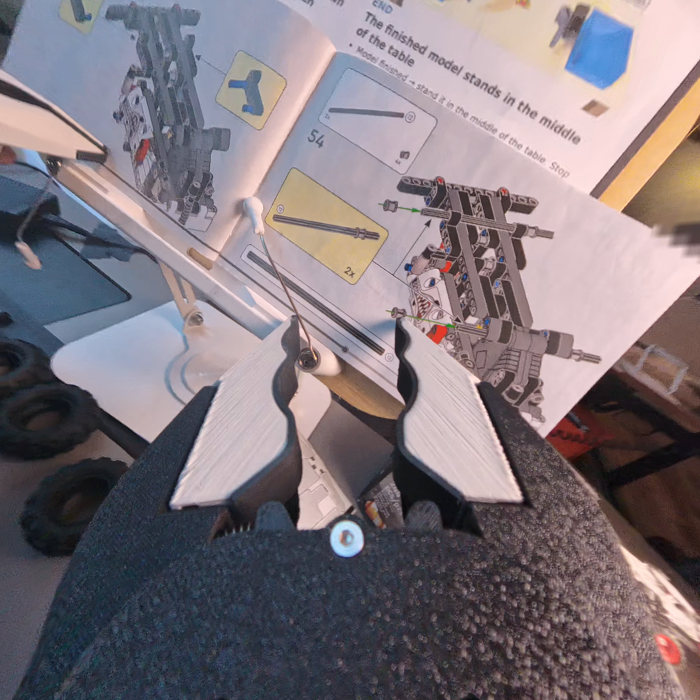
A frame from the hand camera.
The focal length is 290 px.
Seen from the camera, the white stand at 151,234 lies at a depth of 159 mm.
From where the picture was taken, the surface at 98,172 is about 177 mm away.
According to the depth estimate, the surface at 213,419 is 80 mm from the camera.
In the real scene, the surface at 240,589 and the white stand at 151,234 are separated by 176 mm, point to point.
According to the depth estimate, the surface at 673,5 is 122 mm from the camera.
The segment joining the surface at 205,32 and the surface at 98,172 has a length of 99 mm.
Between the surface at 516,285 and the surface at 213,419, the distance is 138 mm.
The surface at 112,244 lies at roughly 379 mm from the camera.
